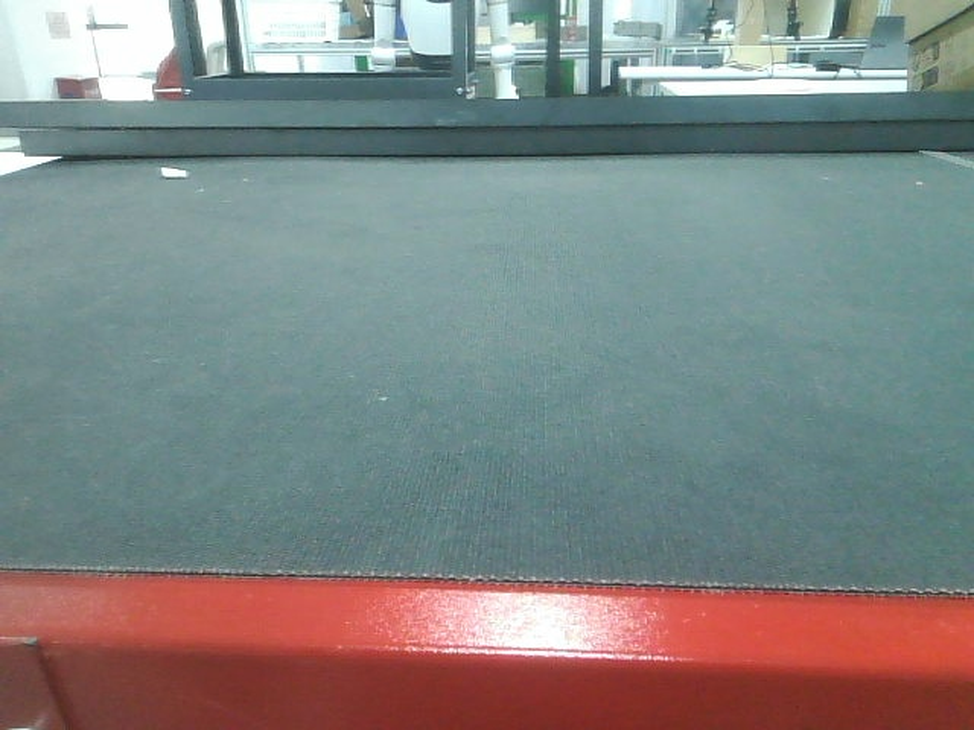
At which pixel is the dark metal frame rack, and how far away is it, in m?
(460, 84), 1.811 m
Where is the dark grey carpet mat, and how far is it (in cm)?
(741, 370), 42.9 cm
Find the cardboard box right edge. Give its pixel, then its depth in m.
(941, 58), 1.096 m
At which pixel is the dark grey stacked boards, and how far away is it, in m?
(798, 122), 1.051 m
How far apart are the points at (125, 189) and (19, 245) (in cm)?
24.3
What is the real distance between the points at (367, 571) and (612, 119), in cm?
90.6
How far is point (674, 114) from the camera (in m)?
1.04
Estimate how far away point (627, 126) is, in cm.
105.5
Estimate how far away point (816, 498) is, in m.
0.31
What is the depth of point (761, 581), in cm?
26.5
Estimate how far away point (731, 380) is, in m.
0.42
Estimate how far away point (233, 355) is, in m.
0.47
